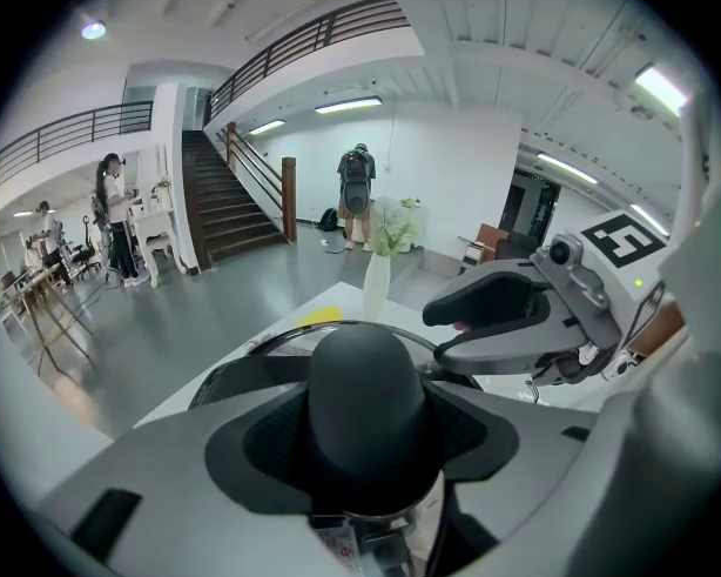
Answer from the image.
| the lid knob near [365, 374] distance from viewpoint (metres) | 0.1 |
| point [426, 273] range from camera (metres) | 2.6 |
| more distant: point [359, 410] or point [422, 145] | point [422, 145] |
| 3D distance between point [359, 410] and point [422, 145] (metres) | 3.3 |
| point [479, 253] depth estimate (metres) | 2.1 |
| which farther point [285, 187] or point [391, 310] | point [285, 187] |
